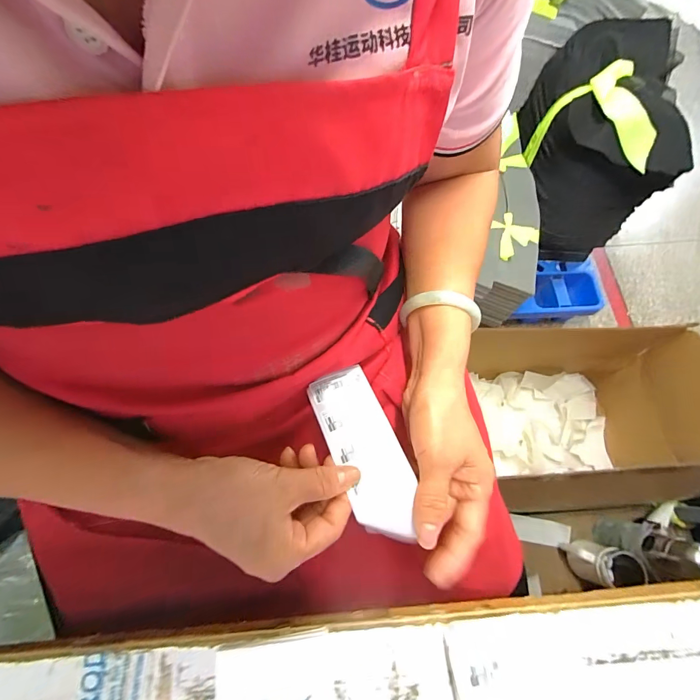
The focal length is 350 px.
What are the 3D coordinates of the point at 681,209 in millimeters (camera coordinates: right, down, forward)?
(1279, -541, 1347)

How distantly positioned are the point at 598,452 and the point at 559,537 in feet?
1.199

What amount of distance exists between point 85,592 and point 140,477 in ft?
0.919

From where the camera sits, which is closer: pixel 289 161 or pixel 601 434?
pixel 289 161

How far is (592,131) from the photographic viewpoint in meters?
0.745

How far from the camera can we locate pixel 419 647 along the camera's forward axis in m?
0.254

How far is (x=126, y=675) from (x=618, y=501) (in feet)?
3.664

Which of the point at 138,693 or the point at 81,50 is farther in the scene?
the point at 138,693

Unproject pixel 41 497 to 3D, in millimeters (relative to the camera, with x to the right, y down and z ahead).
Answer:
(-179, 86, 203)

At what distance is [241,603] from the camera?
1.384ft

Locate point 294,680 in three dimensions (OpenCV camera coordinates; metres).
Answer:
(-0.039, 0.231, 0.245)

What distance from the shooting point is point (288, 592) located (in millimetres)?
430

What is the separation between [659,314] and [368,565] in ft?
4.214

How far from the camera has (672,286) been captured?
3.946 feet

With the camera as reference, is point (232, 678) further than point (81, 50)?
Yes

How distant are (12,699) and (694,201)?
6.807 feet

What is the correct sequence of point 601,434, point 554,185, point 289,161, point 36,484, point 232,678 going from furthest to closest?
point 601,434, point 554,185, point 232,678, point 36,484, point 289,161

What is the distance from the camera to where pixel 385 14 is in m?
0.151

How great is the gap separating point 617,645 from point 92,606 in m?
0.480

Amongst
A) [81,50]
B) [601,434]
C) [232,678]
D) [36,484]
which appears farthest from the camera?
[601,434]

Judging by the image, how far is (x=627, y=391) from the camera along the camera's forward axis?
0.910 meters

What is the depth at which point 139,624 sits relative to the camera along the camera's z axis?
0.383 m

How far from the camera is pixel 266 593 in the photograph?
0.430m
